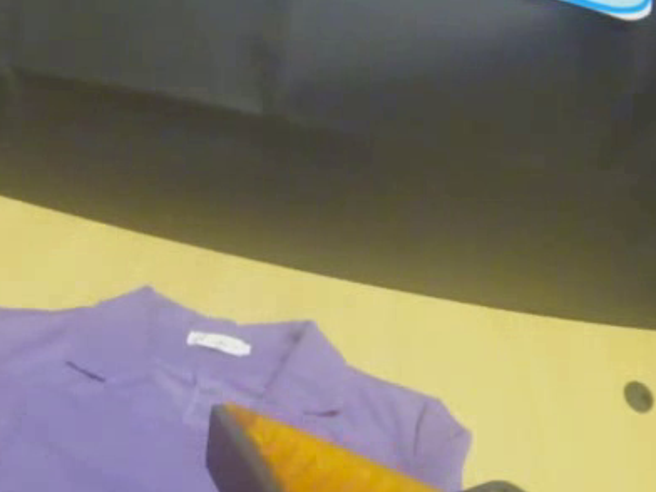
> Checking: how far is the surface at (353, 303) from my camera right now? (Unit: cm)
Its depth is about 54.1 cm.
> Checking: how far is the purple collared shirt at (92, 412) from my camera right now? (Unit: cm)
Its depth is about 34.2 cm.
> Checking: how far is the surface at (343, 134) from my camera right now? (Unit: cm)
Its depth is about 48.8 cm.
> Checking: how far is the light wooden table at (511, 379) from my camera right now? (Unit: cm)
Its depth is about 48.3 cm.
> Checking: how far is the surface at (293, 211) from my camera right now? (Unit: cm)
Its depth is about 53.5 cm.
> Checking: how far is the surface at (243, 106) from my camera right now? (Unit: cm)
Its depth is about 48.0 cm.
